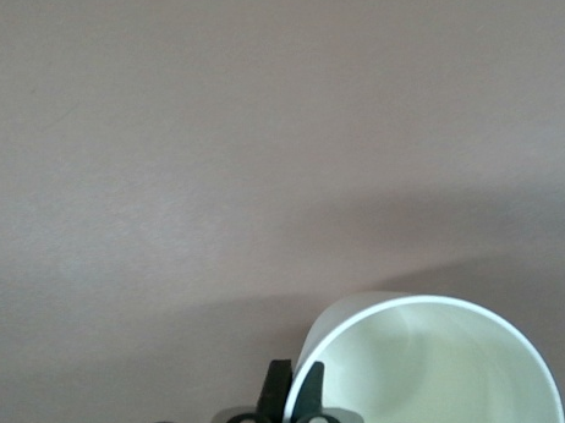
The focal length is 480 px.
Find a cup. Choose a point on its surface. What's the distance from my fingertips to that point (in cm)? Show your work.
Where the fingertips would meet: pixel (294, 405), depth ≈ 16.4 cm
Cup: pixel (438, 364), depth ≈ 19.9 cm
Ahead = object depth - fingertip depth = 19.9 - 16.4 = 3.5 cm
Right of the fingertips ≈ 5.8 cm
Down from the fingertips ≈ -0.4 cm
Total distance = √(ahead² + right² + down²) = √(3.5² + 5.8² + (-0.4)²) = 6.8 cm
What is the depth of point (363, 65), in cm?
25.0
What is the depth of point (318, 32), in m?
0.250
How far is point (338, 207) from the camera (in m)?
0.250
